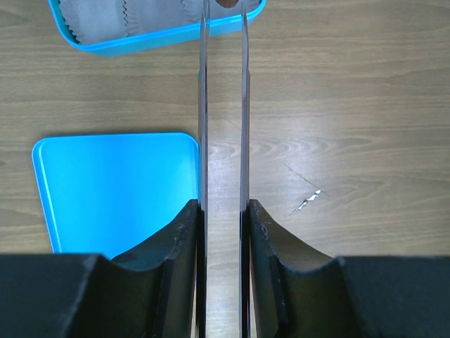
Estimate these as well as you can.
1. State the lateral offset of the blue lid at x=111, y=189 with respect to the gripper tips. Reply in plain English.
Looks like 13.8 centimeters to the left.
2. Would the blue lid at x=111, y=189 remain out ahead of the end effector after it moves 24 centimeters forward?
No
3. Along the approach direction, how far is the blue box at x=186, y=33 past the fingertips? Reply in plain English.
18.2 centimeters along the approach axis.
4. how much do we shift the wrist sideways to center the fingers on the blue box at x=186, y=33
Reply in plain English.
Roughly 3.6 centimeters to the left.
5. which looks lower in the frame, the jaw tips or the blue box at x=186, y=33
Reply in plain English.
In the frame, the jaw tips appear lower than the blue box at x=186, y=33.
